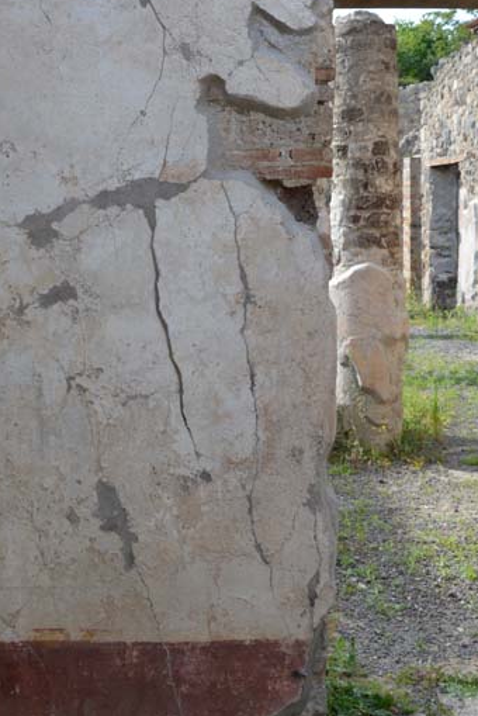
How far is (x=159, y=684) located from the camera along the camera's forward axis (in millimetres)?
2774

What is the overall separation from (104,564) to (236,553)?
32cm

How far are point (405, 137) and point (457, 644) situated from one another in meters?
13.8

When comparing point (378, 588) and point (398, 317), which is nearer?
point (378, 588)

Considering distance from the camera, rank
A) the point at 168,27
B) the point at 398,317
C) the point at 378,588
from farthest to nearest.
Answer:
the point at 398,317
the point at 378,588
the point at 168,27

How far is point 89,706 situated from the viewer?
2767 millimetres

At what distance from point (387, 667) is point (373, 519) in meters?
1.80

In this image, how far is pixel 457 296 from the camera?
47.9ft

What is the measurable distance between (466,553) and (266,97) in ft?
9.53

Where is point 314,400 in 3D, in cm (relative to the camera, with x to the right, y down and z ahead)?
(18, 10, 273)

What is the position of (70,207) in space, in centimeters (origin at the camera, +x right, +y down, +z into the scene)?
(-39, -35, 260)

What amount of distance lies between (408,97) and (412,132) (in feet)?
1.83

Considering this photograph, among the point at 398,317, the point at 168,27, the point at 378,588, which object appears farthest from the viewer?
the point at 398,317

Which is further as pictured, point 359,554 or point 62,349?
point 359,554

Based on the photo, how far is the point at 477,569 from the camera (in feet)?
15.6

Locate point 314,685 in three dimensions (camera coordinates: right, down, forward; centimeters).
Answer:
(18, 79, 284)

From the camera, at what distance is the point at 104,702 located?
2.77m

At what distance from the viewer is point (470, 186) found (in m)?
13.5

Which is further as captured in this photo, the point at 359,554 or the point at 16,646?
the point at 359,554

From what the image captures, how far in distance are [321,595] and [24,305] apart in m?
1.00

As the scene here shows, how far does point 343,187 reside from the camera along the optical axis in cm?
714

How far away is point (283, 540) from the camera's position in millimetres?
2774

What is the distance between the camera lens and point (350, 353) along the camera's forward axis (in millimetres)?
6934
